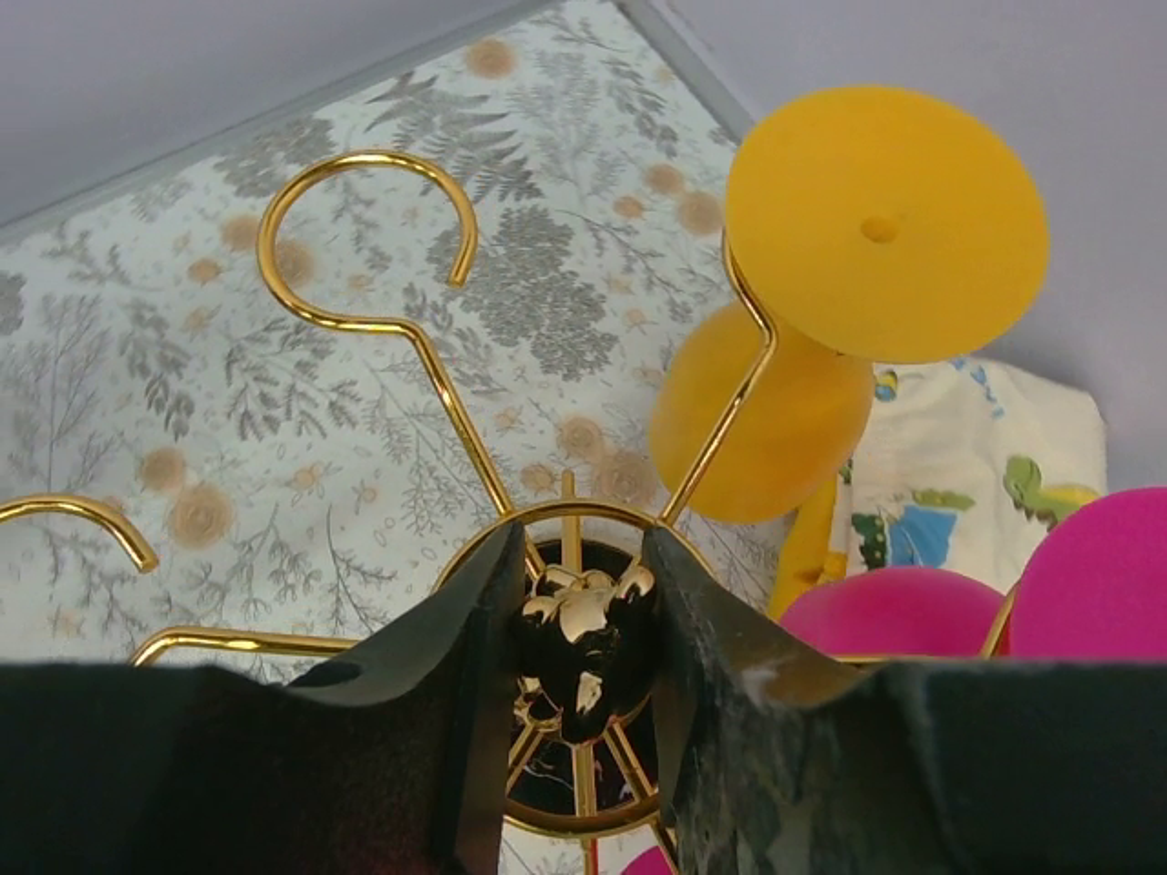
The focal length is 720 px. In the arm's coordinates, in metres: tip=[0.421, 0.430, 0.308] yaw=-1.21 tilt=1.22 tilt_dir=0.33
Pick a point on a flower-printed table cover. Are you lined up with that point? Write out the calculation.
Flower-printed table cover: at (281, 454)
Going straight down, the gripper lands at: (549, 645)
Offset right in the image ~ -0.171 m
Offset up in the image ~ 0.115 m
Image right, in the arm's axes = (cos(yaw), sin(yaw)) = (cos(-1.21), sin(-1.21)) = (0.353, -0.936)
Image up, in the arm's axes = (-sin(yaw), cos(yaw)) = (0.936, 0.353)
Move = offset right * image right + offset up * image up = -0.171 * (0.353, -0.936) + 0.115 * (0.936, 0.353) = (0.047, 0.201) m
New position = tip + move = (0.421, 0.430) + (0.047, 0.201) = (0.468, 0.631) m
Length of the move = sqrt(0.047**2 + 0.201**2) = 0.206 m
Lined up (within 0.02 m)? 0.206 >= 0.02, so no
